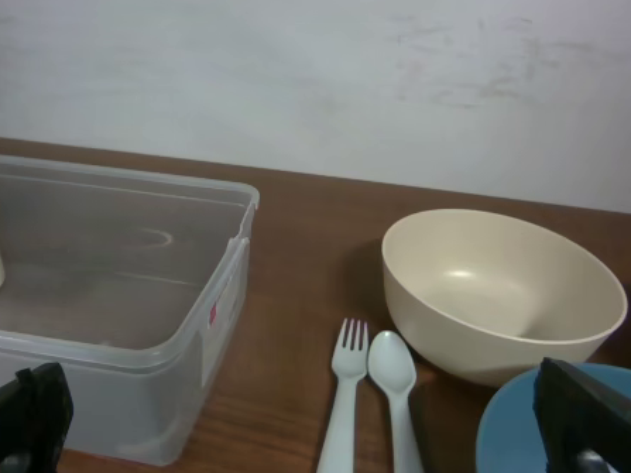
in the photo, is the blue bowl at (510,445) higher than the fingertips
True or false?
False.
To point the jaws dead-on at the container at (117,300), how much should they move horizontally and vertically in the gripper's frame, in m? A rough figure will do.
It's 0.15 meters to the left and 0.15 meters down.
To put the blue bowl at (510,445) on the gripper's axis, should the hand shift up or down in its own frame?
You'd move down.
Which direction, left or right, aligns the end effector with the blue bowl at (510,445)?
The answer is right.
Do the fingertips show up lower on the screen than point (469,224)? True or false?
True.
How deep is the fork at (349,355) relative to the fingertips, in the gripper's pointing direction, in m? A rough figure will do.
0.19 meters more.
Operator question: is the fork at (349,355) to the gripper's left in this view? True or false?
False
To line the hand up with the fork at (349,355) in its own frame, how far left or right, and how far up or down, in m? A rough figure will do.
The alignment correction needed for the fork at (349,355) in gripper coordinates is 0.04 meters to the right and 0.15 meters down.
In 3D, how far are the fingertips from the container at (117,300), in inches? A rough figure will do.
The container at (117,300) is 13 inches away.
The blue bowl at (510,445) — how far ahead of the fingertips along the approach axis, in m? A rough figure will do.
The blue bowl at (510,445) is 0.09 meters ahead.
